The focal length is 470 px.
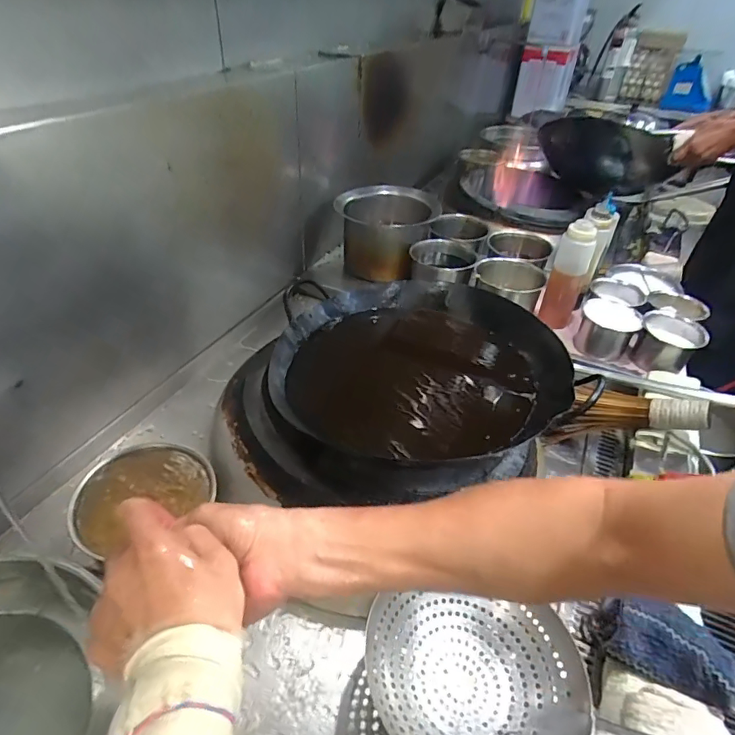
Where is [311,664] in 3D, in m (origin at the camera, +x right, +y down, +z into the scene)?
(-0.068, 0.360, 0.574)

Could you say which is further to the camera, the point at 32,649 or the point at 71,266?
the point at 71,266

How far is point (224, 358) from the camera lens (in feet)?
3.407

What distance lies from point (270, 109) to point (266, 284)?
0.391 metres

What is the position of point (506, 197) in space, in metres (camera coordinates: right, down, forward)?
(0.518, -0.633, 1.760)

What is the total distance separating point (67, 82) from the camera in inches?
32.84

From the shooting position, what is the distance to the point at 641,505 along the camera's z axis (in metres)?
0.321

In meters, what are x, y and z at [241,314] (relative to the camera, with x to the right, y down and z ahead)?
(-0.311, -0.131, 1.171)

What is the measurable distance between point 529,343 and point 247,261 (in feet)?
2.306

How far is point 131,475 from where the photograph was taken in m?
0.631

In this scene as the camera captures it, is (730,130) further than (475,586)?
Yes

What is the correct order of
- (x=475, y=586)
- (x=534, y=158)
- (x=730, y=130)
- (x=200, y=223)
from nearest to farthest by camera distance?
1. (x=475, y=586)
2. (x=200, y=223)
3. (x=730, y=130)
4. (x=534, y=158)

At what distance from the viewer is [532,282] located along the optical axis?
116.2cm

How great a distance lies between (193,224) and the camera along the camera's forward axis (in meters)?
1.043

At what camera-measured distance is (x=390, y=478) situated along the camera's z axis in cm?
60.4

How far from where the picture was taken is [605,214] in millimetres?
1037

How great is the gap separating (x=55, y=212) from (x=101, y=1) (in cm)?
35.4

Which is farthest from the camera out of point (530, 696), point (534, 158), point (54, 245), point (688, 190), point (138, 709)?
point (534, 158)

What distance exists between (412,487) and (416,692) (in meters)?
0.220

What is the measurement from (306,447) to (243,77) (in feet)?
2.385

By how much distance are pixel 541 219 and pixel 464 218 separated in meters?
0.324

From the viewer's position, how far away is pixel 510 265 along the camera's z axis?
1.111 metres

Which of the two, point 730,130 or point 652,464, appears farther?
point 730,130
